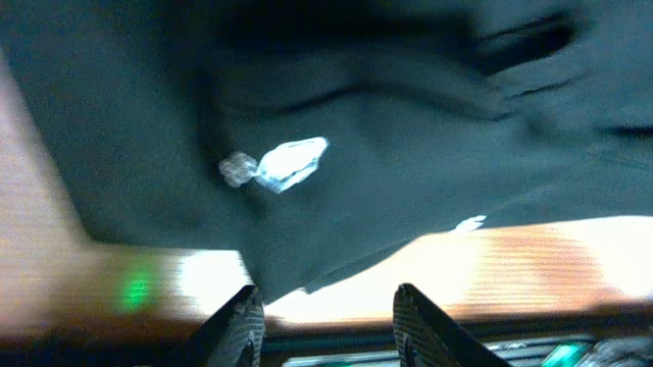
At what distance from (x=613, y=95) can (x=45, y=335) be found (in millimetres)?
341

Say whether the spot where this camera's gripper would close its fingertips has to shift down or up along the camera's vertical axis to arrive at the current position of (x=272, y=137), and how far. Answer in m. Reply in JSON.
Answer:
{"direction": "up", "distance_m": 0.055}

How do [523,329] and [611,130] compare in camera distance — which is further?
[523,329]

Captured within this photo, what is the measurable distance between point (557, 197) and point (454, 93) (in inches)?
4.87

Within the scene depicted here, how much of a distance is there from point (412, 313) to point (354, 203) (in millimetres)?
95

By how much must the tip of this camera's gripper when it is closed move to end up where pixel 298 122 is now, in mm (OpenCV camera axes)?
(-13, -61, 50)

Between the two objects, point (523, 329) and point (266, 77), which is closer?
point (266, 77)

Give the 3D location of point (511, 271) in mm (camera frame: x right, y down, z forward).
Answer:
(144, 69, 260)

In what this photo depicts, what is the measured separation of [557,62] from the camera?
16.1 centimetres

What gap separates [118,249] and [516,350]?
32.7 cm

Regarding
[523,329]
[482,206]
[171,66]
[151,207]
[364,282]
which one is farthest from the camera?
[523,329]

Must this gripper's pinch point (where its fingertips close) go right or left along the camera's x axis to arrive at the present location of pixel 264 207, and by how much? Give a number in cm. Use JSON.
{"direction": "left", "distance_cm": 3.1}

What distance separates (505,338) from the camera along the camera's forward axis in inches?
11.31

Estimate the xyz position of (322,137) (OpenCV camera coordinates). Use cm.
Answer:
(-0.3, -2.2, 15.2)

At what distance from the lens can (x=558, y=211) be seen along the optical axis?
0.736ft

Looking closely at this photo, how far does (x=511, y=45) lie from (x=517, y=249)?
0.156 metres

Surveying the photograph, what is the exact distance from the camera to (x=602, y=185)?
8.56 inches

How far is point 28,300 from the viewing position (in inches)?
6.50

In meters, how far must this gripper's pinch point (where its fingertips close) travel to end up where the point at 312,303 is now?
0.133

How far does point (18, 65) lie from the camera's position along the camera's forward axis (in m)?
0.113

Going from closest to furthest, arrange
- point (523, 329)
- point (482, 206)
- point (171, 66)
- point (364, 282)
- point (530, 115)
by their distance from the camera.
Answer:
point (171, 66) → point (530, 115) → point (482, 206) → point (364, 282) → point (523, 329)

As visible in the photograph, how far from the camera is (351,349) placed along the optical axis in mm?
247

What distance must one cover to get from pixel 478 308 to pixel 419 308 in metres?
0.236

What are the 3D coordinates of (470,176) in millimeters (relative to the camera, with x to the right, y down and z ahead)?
(78, -4, 181)

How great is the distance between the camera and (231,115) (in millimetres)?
137

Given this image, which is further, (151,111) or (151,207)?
(151,207)

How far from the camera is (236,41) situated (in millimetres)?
124
